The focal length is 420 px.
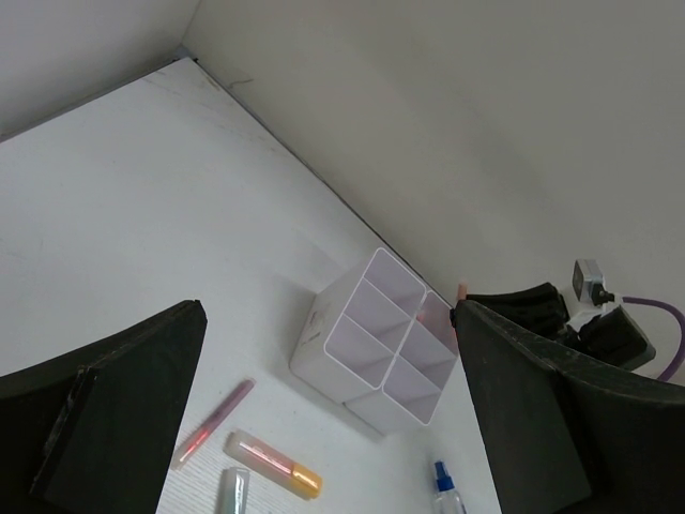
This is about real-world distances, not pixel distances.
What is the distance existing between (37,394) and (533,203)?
77.6 cm

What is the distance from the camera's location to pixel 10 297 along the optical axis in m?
0.356

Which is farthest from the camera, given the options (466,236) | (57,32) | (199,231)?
(466,236)

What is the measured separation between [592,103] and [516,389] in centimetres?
66.3

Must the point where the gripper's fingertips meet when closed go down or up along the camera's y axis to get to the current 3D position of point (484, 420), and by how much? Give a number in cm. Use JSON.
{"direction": "down", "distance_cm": 3.0}

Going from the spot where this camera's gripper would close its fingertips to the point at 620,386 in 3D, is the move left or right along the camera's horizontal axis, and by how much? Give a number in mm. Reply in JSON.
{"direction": "right", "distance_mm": 54}

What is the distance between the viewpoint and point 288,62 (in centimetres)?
69.3

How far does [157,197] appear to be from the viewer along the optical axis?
20.12 inches

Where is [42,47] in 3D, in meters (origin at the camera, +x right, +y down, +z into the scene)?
(-0.302, -0.214, 0.413)

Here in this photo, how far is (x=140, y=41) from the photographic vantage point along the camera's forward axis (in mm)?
587

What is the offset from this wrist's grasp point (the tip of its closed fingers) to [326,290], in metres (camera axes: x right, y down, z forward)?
(-0.020, 0.023, 0.444)

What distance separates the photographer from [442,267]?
87.0 cm

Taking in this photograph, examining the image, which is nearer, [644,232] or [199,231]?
[199,231]

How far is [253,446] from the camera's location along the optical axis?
43.2 cm

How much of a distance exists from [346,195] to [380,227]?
9.6cm

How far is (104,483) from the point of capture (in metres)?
0.089

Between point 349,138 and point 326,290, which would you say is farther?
point 349,138

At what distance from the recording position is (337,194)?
2.690ft

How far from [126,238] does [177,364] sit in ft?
1.262

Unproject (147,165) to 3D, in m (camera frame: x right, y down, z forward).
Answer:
(-0.249, -0.122, 0.523)

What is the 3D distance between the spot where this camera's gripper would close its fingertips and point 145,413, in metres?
0.066

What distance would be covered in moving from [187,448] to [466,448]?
480 millimetres

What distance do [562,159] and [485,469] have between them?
53.1 centimetres

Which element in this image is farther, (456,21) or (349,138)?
(349,138)

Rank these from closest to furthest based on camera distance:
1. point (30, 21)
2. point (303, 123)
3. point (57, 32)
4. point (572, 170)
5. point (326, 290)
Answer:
point (30, 21) < point (57, 32) < point (326, 290) < point (572, 170) < point (303, 123)

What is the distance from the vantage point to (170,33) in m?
0.661

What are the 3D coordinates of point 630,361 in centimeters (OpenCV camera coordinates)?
(34.4, 11.9, 50.0)
